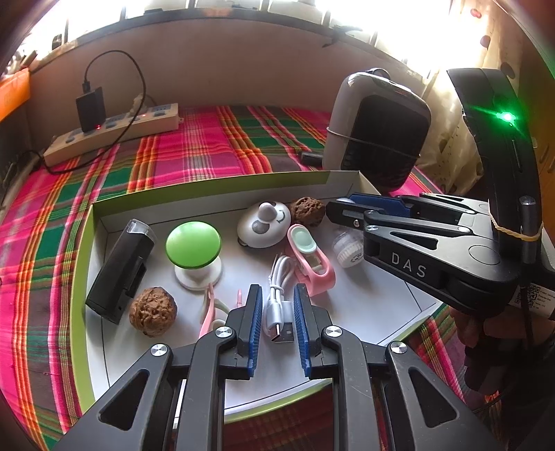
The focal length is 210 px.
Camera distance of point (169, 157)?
22.1 cm
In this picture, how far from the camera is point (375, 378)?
6.3 cm
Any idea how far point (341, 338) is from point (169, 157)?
25.2 cm
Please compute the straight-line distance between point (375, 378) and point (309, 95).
51.6 cm
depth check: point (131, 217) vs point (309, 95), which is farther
Point (309, 95)
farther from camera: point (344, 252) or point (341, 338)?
Point (344, 252)
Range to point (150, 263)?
13.3 cm
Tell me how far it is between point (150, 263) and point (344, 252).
14.0 cm
